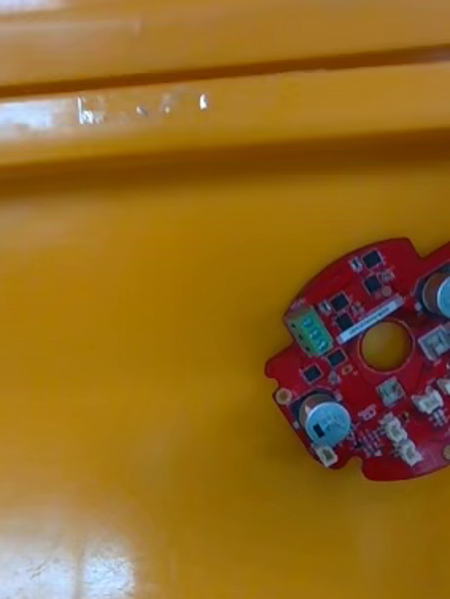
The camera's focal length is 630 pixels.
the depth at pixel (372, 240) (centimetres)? 23.8 cm.
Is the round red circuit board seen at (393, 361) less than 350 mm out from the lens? Yes.
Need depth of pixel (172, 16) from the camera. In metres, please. 0.151 m.
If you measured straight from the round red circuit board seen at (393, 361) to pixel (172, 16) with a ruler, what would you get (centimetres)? 15.1 cm.
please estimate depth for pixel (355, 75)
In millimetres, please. 160 mm.
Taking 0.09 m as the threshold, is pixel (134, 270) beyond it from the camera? Yes.
